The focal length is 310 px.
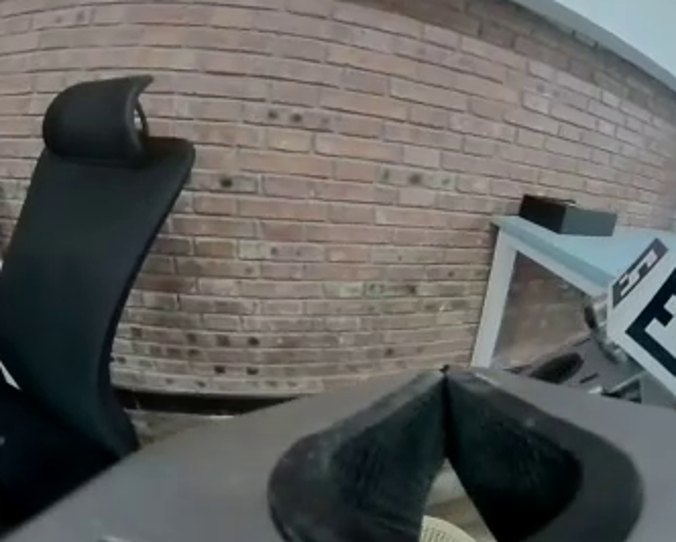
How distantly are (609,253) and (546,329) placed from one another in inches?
25.47

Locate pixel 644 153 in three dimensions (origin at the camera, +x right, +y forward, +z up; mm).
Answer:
(1255, 800, 464)

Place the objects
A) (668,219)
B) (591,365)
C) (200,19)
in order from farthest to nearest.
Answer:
(668,219) → (200,19) → (591,365)

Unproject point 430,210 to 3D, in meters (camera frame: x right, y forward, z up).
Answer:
(0.267, 0.863, 0.175)

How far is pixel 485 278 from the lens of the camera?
96.9 cm

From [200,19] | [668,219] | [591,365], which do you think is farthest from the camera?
[668,219]

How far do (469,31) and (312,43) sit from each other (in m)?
0.445

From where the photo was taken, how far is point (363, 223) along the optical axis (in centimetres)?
86.9

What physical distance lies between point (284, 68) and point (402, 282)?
2.266 ft

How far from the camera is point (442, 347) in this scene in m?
1.066

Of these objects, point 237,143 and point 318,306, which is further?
point 318,306

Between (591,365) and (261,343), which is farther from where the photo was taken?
(261,343)

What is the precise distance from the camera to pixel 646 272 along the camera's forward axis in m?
0.120

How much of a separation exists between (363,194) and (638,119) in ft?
3.854

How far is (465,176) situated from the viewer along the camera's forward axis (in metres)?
0.825

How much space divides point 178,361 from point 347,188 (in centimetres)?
77.2

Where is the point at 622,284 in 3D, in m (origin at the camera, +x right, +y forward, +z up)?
(0.183, 0.148, -0.017)

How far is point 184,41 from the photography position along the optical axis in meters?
0.661

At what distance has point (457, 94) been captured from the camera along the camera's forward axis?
72.7cm

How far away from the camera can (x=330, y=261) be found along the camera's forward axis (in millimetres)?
909

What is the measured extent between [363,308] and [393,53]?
29.49 inches

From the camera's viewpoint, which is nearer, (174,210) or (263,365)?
(174,210)

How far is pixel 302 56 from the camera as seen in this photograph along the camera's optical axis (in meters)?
0.687
